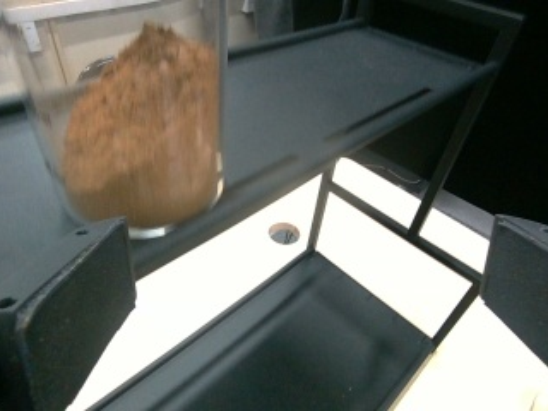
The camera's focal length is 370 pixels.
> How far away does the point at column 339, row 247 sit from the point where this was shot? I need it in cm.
The depth is 51.1 cm.
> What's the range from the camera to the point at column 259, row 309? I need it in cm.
Around 42.1 cm.
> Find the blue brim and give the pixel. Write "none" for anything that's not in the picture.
none
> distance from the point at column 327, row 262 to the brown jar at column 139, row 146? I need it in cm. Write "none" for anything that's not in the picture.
roughly 38.6 cm
